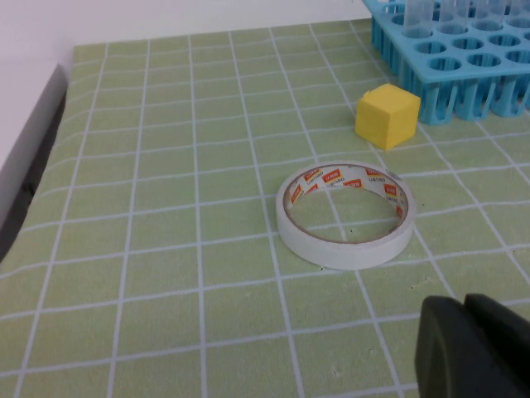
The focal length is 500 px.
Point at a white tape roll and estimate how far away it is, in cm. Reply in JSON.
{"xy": [337, 254], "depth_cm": 32.9}
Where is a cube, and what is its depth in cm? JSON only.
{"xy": [387, 109], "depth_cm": 42.3}
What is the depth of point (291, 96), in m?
0.53
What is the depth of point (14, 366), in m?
0.29
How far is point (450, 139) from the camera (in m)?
0.45
